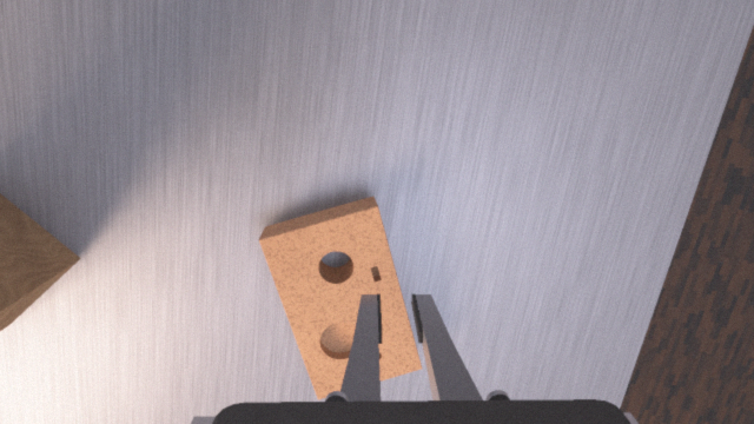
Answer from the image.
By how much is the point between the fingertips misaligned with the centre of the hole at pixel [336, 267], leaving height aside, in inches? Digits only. 1.2
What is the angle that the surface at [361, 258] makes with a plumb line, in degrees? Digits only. 90
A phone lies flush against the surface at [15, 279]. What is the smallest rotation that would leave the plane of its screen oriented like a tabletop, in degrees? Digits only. 90
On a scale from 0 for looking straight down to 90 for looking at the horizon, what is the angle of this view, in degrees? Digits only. 17
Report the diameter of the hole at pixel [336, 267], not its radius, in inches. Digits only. 0.8
